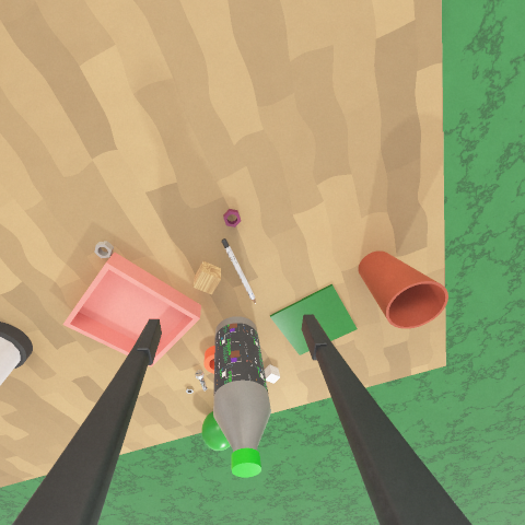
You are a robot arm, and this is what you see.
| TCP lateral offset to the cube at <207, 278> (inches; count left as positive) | 1.1 |
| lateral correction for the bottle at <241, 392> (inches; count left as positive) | -0.5 |
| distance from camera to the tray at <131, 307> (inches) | 15.5 |
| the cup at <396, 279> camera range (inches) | 11.8 |
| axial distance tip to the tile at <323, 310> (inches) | 8.2 |
